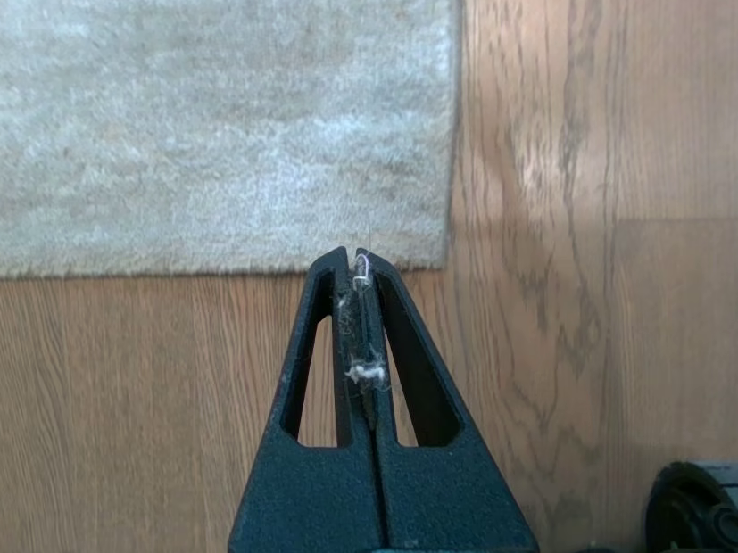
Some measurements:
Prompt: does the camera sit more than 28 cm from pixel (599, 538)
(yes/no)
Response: yes

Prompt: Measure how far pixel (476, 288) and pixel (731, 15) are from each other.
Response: 31.0 cm

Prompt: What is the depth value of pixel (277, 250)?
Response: 50.2 cm

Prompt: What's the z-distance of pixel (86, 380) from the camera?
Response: 52.7 cm

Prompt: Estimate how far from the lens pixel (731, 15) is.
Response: 53.3 cm

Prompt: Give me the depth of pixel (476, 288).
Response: 54.5 cm

